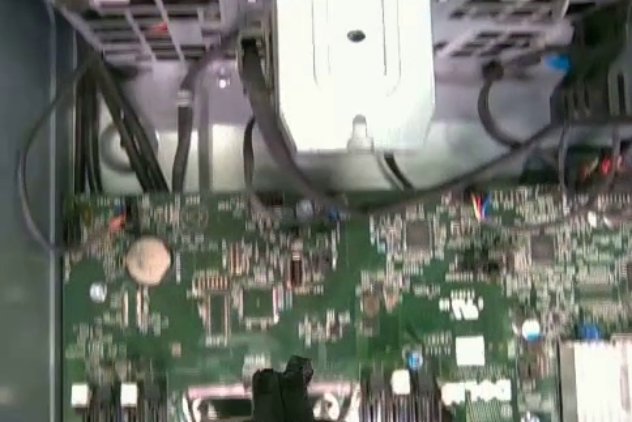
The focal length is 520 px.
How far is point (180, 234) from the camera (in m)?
0.237
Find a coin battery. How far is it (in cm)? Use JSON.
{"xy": [148, 260], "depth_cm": 23.0}
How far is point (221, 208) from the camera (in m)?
0.239
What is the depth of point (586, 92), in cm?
17.9
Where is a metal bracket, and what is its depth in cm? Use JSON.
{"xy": [355, 52], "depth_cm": 16.0}
